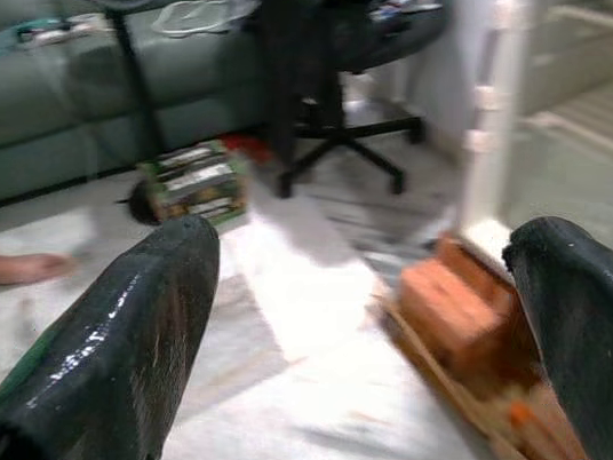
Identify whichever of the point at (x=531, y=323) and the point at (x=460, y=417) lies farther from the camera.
the point at (x=460, y=417)

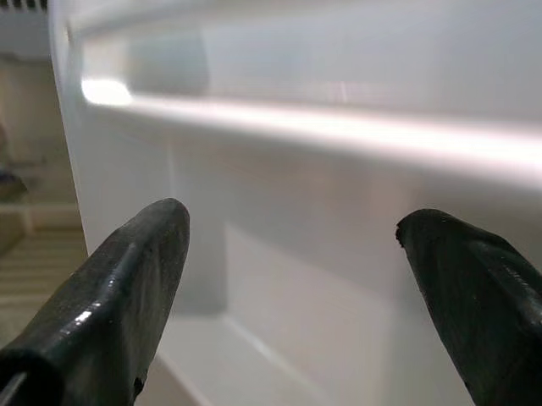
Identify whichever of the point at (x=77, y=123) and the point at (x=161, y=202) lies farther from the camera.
the point at (x=77, y=123)

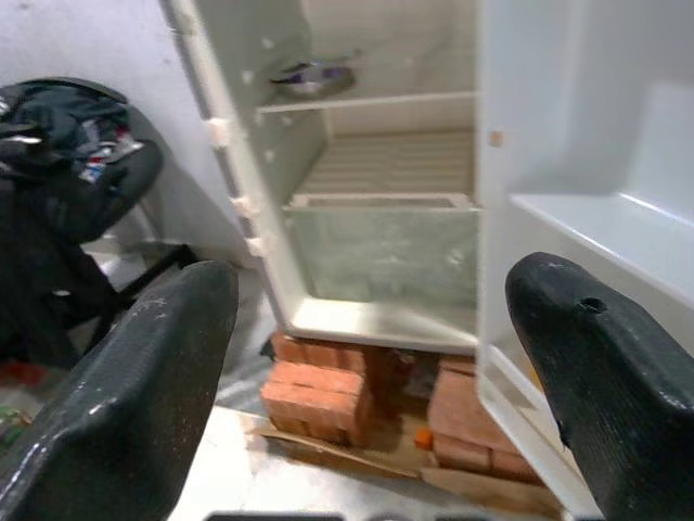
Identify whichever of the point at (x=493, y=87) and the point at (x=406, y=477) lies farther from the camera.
the point at (x=406, y=477)

